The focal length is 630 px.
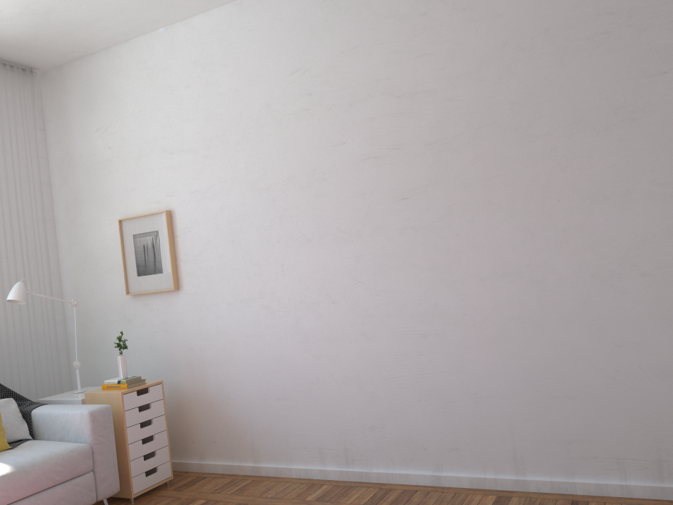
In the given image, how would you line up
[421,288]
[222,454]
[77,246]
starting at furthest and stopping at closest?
[77,246]
[222,454]
[421,288]

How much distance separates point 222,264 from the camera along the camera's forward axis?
397 centimetres

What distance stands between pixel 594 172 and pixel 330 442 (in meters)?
2.04

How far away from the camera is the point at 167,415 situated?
4196 mm

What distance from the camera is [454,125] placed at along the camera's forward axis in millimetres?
3285

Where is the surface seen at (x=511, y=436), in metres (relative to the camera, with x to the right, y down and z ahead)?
(0.88, 0.93, 3.17)

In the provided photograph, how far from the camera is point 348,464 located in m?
3.59

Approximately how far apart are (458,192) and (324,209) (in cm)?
78

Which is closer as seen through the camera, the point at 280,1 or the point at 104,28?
the point at 280,1

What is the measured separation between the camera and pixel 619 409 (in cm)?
295

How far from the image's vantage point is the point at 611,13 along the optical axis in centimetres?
295

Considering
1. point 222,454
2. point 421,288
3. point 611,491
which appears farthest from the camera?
point 222,454

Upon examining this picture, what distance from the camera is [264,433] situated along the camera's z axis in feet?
12.6

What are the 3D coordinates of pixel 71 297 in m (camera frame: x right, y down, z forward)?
(-1.94, 0.33, 4.59)

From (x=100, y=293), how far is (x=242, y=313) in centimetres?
122

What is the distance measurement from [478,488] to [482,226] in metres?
1.35

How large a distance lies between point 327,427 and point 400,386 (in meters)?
0.53

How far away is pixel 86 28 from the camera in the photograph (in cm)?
403

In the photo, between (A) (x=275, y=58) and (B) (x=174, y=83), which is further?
(B) (x=174, y=83)

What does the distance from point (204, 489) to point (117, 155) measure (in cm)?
229

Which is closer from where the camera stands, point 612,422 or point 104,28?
point 612,422

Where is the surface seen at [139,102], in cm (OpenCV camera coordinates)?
(-133, -100, 425)

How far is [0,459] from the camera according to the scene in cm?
305
